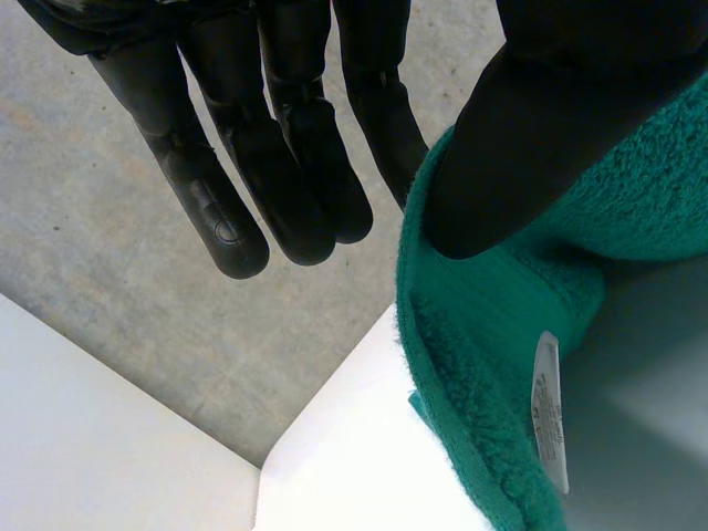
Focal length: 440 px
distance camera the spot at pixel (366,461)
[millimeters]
roughly 434 mm
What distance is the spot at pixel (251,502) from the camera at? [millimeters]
roughly 612 mm
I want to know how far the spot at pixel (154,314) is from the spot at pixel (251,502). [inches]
roughly 12.4 in
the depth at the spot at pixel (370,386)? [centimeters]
roughly 55.8 cm
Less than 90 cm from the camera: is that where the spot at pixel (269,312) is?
yes
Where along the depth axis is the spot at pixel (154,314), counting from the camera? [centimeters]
roughly 67.1 cm
